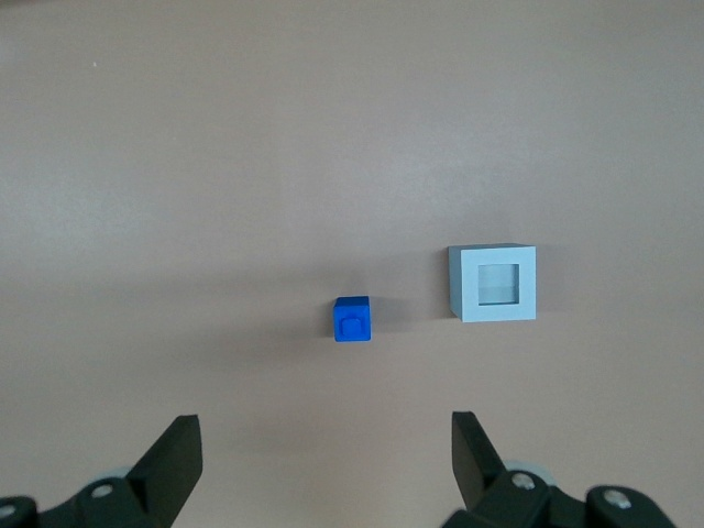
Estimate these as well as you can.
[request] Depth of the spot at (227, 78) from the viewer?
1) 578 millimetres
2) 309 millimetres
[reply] 1
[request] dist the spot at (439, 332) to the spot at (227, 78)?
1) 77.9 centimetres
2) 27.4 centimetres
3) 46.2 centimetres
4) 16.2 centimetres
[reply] 3
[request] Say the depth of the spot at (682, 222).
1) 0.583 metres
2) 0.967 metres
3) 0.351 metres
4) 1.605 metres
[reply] 1
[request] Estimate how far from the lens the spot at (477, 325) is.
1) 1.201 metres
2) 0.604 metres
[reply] 2
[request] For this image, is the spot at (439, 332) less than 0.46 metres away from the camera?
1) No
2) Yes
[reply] 1
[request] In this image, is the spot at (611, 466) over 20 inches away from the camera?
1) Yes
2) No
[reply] 1
